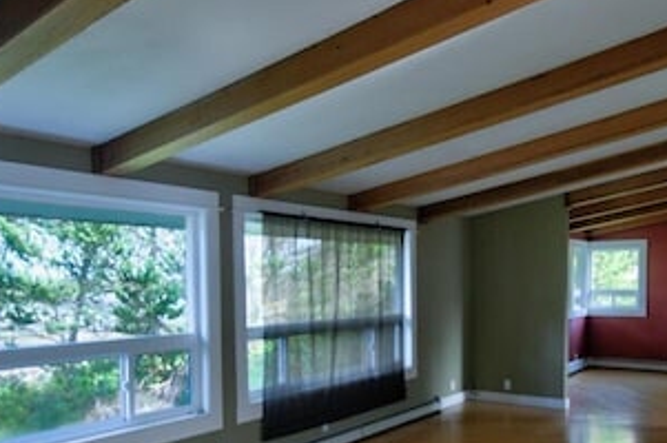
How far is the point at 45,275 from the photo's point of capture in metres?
3.58

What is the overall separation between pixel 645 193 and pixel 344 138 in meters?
4.77

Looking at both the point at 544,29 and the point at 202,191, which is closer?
the point at 544,29

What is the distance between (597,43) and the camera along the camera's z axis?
277 centimetres

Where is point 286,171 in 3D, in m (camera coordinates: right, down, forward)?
(-0.29, -0.34, 4.38)

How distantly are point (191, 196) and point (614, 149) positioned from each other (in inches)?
132

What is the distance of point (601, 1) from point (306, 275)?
3117 mm

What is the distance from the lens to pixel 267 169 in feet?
14.6

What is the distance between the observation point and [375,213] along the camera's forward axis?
5745 millimetres

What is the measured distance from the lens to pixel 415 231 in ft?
20.2

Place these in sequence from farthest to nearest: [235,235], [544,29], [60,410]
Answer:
[235,235] → [60,410] → [544,29]

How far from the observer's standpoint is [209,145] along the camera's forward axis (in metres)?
3.84

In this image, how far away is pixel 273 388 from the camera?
14.9 ft

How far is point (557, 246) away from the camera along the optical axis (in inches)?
250

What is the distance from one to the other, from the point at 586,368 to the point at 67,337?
7.76 m

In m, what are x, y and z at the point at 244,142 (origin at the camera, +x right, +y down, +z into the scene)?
(-0.50, -0.46, 3.84)

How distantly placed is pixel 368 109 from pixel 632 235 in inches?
281

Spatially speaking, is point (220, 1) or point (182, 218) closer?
point (220, 1)

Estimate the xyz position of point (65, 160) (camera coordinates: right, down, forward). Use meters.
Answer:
(-1.40, -0.31, 3.56)

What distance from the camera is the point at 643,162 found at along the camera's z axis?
4.95m

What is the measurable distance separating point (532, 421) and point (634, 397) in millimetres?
1924

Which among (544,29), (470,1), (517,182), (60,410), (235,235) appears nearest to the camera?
(470,1)

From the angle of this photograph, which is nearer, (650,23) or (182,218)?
(650,23)
